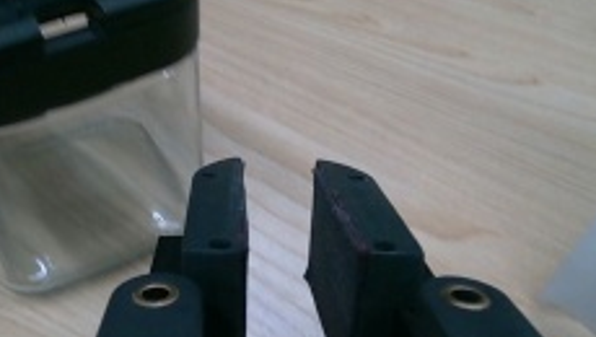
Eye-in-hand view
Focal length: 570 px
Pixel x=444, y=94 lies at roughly 24.7 cm from the camera.
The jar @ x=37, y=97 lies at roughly 12.1 cm from the camera.
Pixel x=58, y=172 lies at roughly 14.3 cm from the camera.
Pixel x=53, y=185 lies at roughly 14.6 cm from the camera.
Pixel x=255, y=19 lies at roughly 28.2 cm from the camera.
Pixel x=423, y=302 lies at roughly 7.1 cm from the camera.
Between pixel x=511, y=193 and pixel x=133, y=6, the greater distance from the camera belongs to pixel x=511, y=193.
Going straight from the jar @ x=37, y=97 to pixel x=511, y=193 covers 16.1 cm.
